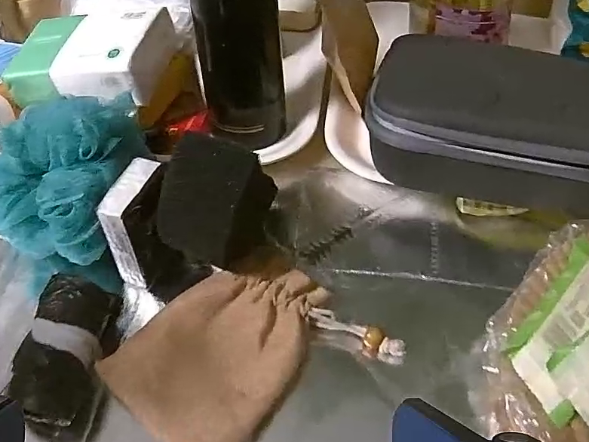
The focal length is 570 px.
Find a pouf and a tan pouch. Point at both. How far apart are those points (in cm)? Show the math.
Pouf: at (53, 188), depth ~ 36.0 cm
Tan pouch: at (219, 354), depth ~ 33.1 cm
Difference in the image plane ~ 15.0 cm
Depth difference = 36.0 - 33.1 = 2.9 cm
Distance = sqrt(difference in the image plane**2 + depth difference**2) = sqrt(15.0**2 + 2.9**2) = 15.3 cm
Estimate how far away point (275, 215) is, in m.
0.415
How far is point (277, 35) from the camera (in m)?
0.398
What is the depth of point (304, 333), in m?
0.336
